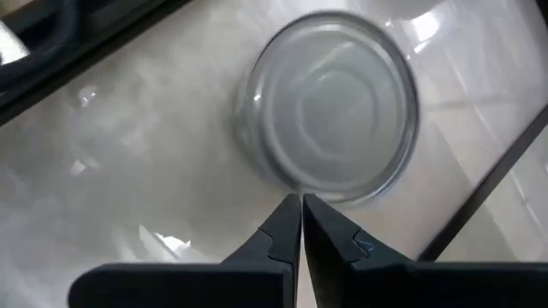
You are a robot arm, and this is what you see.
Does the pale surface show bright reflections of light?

Yes, it does.

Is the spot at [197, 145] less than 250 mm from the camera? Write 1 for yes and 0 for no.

1

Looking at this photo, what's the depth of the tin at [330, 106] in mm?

149 mm

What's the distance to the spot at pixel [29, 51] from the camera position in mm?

108 mm

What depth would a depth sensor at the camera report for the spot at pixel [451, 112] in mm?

184 mm

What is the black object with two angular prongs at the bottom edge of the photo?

It is a gripper with its two fingers close together.

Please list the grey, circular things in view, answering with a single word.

Container

